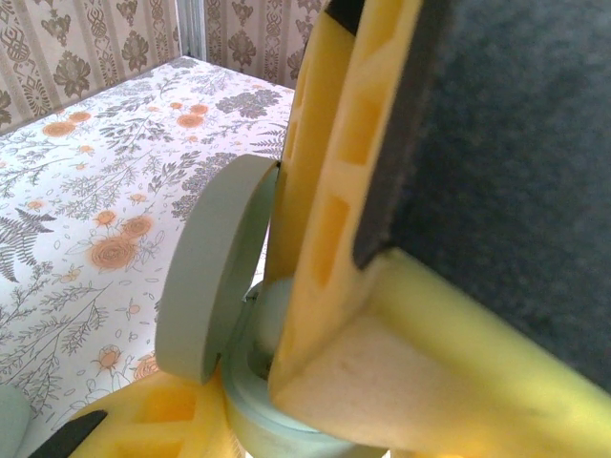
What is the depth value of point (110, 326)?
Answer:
About 32.5cm.
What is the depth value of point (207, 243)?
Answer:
About 6.1cm.
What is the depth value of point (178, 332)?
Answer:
About 6.3cm.
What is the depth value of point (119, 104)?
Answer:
About 59.6cm.
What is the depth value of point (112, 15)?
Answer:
About 62.6cm.
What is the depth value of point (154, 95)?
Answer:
About 62.9cm.
